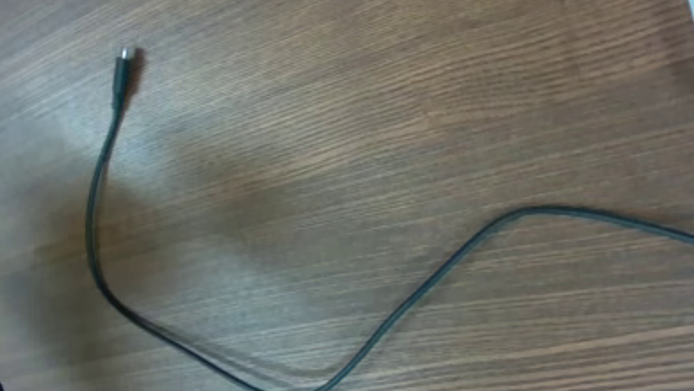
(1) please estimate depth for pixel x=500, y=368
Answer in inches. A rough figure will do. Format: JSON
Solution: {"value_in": 12}
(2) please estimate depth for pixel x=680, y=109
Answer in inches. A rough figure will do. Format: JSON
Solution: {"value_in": 11}
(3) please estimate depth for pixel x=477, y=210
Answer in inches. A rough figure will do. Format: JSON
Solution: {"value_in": 12}
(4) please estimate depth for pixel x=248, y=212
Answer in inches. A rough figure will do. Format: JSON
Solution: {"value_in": 14}
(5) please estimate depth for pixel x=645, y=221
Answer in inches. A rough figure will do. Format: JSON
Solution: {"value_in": 11}
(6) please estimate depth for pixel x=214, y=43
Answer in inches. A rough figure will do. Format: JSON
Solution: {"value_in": 14}
